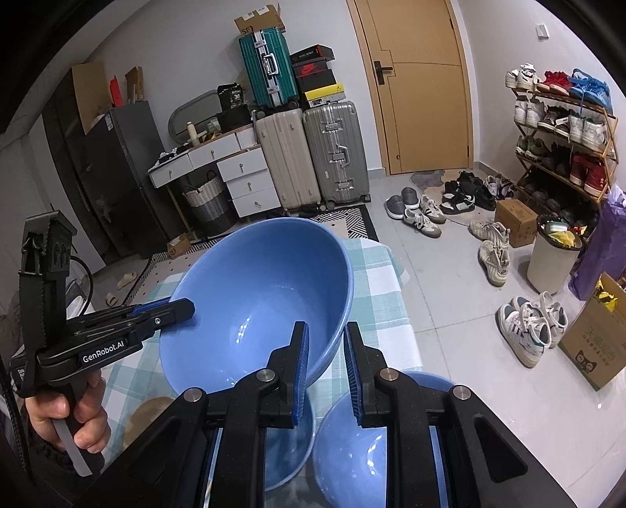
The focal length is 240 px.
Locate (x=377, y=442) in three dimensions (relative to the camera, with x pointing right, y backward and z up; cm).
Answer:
(6.7, -24.1, -21.9)

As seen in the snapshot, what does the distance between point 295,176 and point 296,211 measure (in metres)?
0.310

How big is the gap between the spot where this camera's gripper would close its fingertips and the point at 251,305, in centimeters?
12.7

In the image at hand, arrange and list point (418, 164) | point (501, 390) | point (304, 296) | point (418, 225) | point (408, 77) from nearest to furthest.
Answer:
point (304, 296) → point (501, 390) → point (418, 225) → point (408, 77) → point (418, 164)

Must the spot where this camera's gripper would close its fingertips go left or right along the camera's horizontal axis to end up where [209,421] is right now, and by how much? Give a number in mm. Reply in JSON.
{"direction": "left", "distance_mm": 39}

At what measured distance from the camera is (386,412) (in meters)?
0.063

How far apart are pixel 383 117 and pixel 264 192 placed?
4.435 feet

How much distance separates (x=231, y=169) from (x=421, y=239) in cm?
146.0

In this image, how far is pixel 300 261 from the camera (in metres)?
0.217

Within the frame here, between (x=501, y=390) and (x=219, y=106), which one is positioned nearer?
(x=501, y=390)

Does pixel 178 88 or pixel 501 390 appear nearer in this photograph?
pixel 501 390

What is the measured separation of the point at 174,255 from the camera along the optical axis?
1.888m

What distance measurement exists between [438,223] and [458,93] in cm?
169.2

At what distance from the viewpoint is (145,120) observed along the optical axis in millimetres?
1531

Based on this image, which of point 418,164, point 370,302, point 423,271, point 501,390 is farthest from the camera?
point 418,164

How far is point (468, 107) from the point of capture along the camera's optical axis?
69.86 inches

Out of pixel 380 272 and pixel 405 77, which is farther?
pixel 405 77

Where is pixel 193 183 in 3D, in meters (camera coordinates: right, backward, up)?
(-1.224, -1.911, 0.814)

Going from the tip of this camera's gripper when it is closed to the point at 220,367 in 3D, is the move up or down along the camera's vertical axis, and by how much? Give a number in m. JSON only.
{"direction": "down", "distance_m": 0.047}

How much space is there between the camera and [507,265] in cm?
88.4

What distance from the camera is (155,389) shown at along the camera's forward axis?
343mm

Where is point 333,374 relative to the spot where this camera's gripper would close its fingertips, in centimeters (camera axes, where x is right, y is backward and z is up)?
(1.3, -22.6, -12.9)

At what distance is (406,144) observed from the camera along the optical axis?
6.921 ft

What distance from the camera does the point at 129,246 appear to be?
6.891 ft

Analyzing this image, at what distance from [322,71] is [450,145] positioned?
1.616 m

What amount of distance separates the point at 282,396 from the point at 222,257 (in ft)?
0.622

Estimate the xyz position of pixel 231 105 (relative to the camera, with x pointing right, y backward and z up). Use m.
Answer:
(-0.676, -1.346, 1.191)
